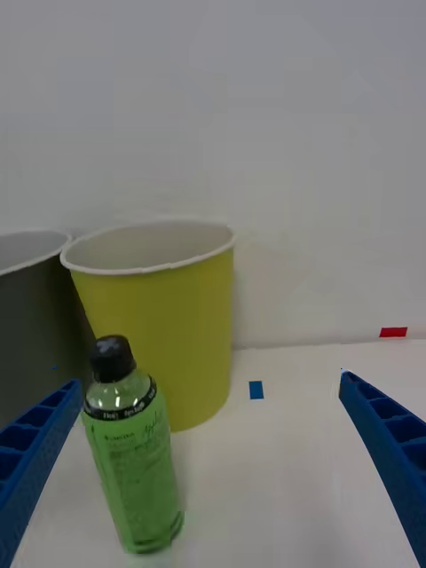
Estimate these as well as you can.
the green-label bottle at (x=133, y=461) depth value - 25.8 centimeters
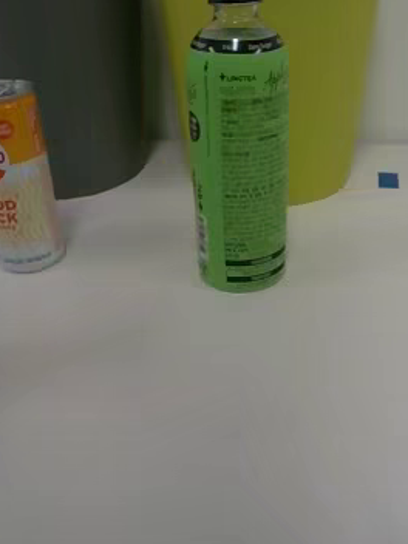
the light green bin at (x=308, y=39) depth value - 46.3 centimeters
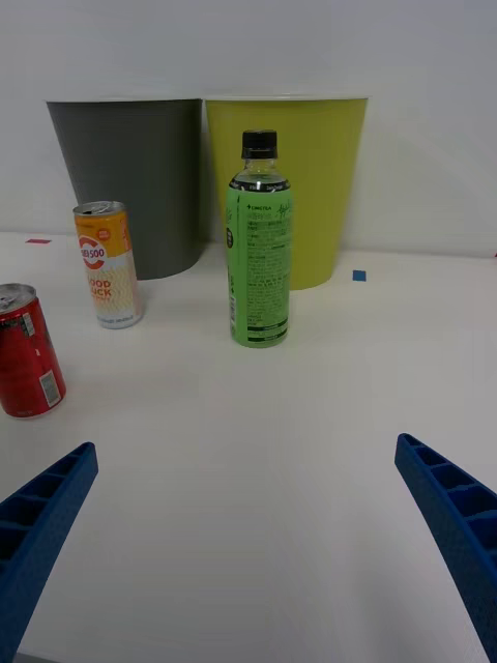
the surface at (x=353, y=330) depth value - 46.2 centimeters
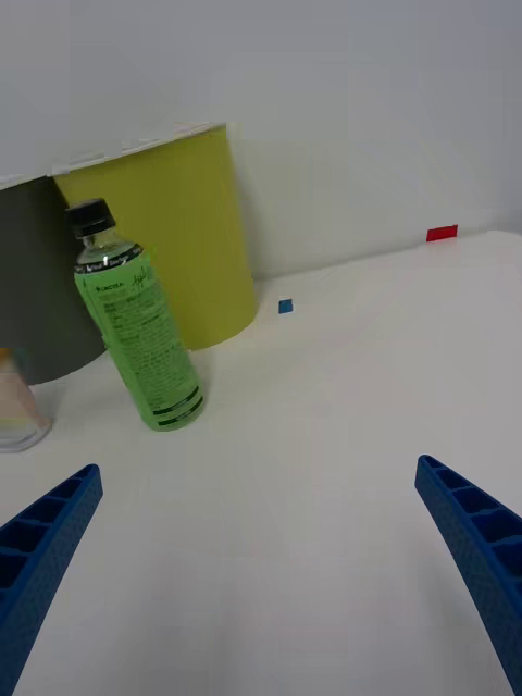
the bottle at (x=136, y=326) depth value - 34.3 centimeters
